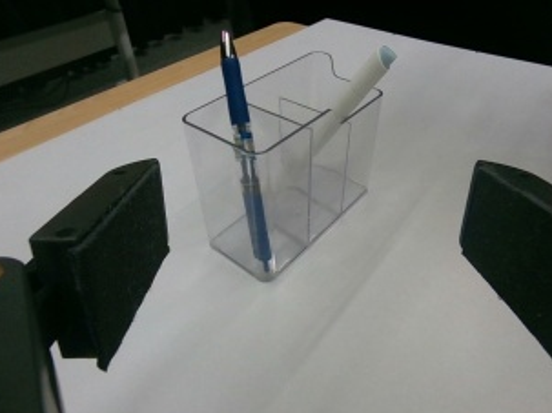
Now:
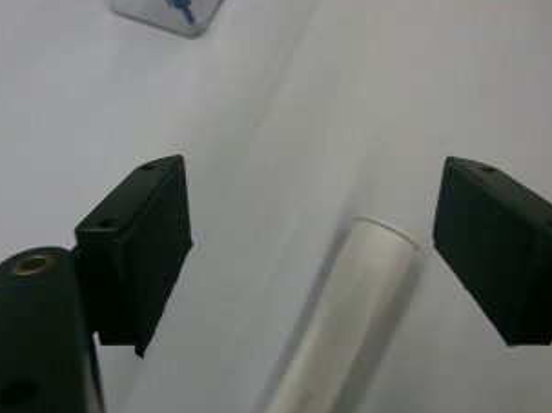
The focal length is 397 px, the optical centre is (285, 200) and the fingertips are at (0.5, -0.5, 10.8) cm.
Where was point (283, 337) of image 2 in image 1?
out of view
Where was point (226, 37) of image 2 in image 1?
[289, 287]
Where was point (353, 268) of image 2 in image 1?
out of view
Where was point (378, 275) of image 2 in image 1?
out of view
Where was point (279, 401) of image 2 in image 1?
out of view
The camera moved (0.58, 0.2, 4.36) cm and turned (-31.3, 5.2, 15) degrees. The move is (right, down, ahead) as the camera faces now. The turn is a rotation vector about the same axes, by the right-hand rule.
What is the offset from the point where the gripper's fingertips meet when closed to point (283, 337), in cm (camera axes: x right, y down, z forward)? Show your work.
Same point in image 1: out of view, so can't triangulate
Depth by eye ≈ 15.7 cm
Right of the camera = (x - centre x) * depth / focal length = (283 - 285) * 15.7 / 397 = -0.1 cm
Down from the camera = (y - centre y) * depth / focal length = (337 - 200) * 15.7 / 397 = 5.4 cm
Offset = (right, down, depth) - fingertips = (-0.1, 5.4, 15.7) - (0.5, -0.5, 10.8) = (-0.6, 5.9, 4.9) cm
Between the fingers? no
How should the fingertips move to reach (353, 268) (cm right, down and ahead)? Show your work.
Same point in image 1: out of view, so can't triangulate
Depth by eye ≈ 13.8 cm
Right of the camera = (x - centre x) * depth / focal length = (353 - 285) * 13.8 / 397 = 2.4 cm
Down from the camera = (y - centre y) * depth / focal length = (268 - 200) * 13.8 / 397 = 2.4 cm
Offset = (right, down, depth) - fingertips = (2.4, 2.4, 13.8) - (0.5, -0.5, 10.8) = (1.9, 2.9, 3.0) cm
Between the fingers? no
